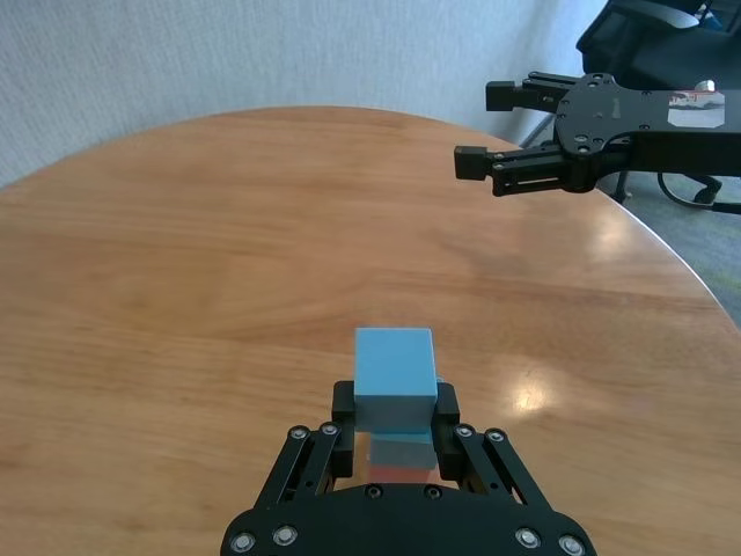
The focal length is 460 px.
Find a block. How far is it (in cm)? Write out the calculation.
Position in the image: (395, 358)
Edge pixels: (395, 329), (395, 431)
Apparent size = 431 - 329 = 102 px
Actual size ≈ 3.9 cm
Distance from the camera = focal length * actual size / apparent size = 460 * 3.9 / 102 = 17.6 cm
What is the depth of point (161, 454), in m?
0.235
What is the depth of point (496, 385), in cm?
26.2
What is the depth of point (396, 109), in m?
0.873
